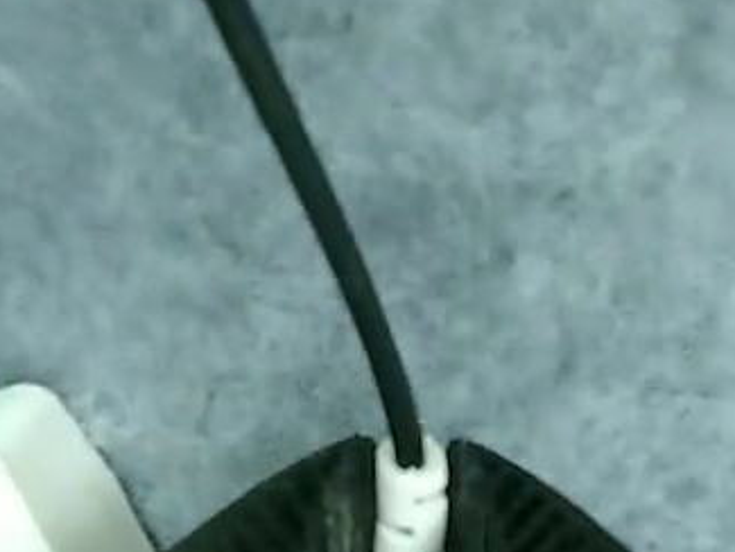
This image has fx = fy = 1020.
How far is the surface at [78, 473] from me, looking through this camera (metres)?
0.131 metres, roughly.
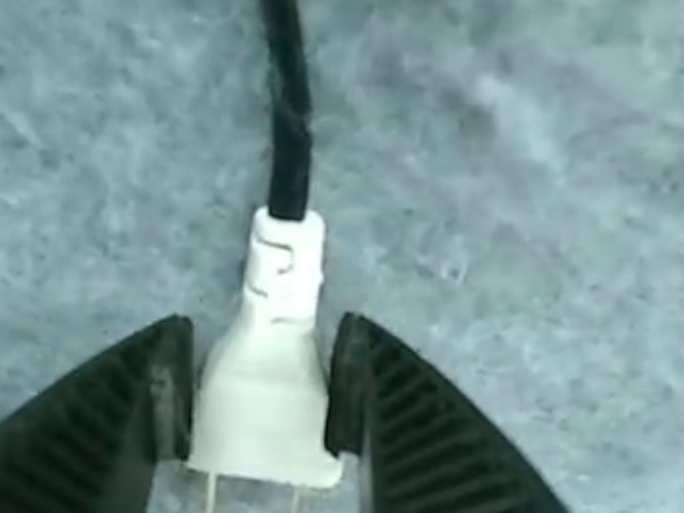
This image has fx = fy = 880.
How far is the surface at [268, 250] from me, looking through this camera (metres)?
0.115 metres, roughly.
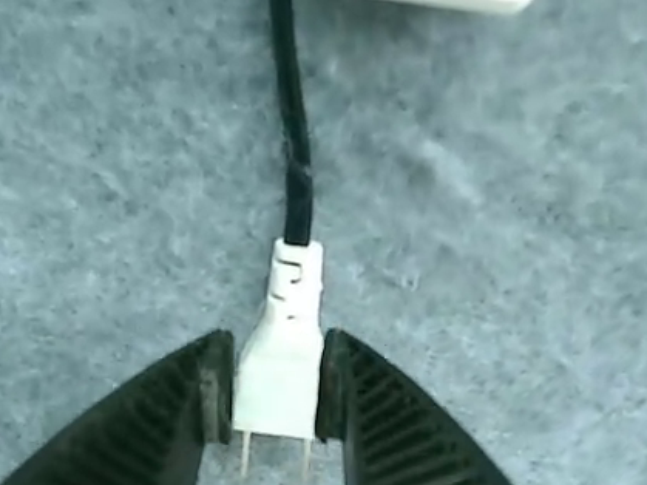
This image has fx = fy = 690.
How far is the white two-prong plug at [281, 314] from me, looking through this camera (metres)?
0.134 metres, roughly.
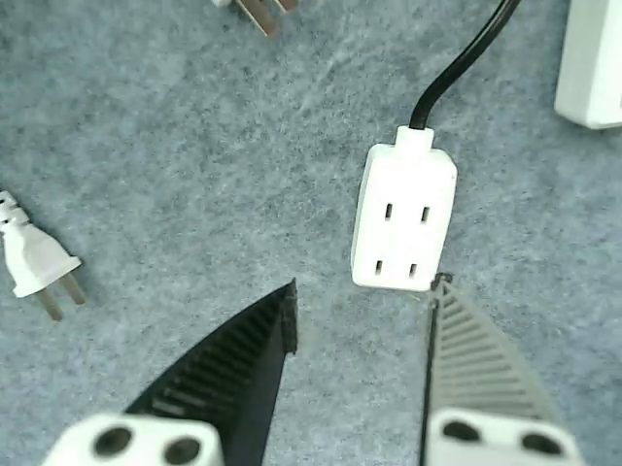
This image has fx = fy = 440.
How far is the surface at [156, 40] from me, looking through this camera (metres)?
0.139 metres, roughly.
